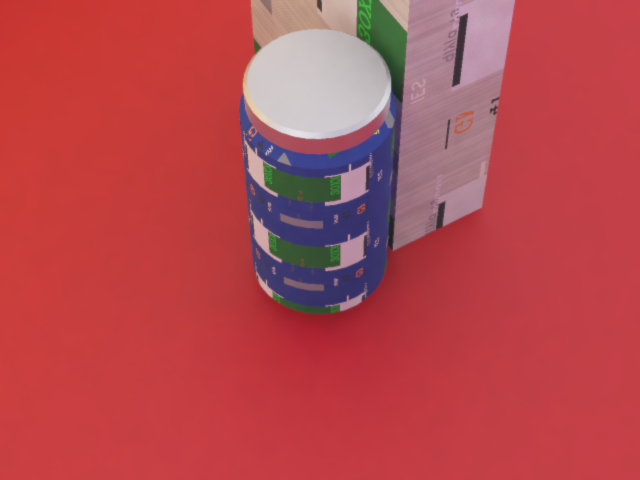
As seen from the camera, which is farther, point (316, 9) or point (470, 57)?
point (316, 9)

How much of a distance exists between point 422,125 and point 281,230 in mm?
89

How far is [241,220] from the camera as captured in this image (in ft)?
2.391

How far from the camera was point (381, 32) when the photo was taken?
0.599 metres

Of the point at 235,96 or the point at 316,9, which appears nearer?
the point at 316,9

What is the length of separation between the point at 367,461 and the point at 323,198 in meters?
0.140

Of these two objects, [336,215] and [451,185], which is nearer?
[336,215]

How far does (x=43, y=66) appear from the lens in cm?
80.1

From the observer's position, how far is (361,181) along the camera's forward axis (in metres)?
0.599

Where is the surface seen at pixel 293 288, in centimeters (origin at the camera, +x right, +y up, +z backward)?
(-1.4, -2.6, -66.8)

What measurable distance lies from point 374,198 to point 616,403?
0.561 feet

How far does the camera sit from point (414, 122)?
0.630 meters

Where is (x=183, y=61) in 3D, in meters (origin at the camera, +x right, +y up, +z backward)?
(-0.088, 0.114, -0.803)

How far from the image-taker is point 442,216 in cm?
71.5

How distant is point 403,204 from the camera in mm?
683

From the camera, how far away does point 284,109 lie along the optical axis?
0.576 meters

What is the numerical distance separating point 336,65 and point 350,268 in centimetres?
11.6
